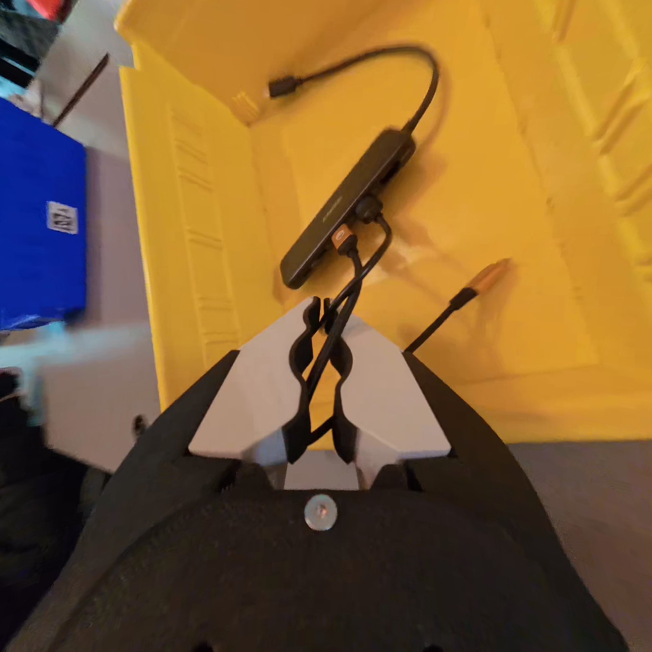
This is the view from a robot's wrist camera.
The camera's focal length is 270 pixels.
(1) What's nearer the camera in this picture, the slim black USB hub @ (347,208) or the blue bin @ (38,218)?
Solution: the slim black USB hub
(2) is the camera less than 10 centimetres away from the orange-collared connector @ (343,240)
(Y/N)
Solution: N
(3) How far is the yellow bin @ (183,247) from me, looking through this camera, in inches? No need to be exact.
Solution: It's 7 inches away.
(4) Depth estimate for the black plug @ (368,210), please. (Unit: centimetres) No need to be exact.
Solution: The black plug @ (368,210) sits about 17 centimetres away.
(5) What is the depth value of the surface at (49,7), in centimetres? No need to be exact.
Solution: Roughly 233 centimetres from the viewpoint.
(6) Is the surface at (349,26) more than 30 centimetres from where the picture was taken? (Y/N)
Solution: N
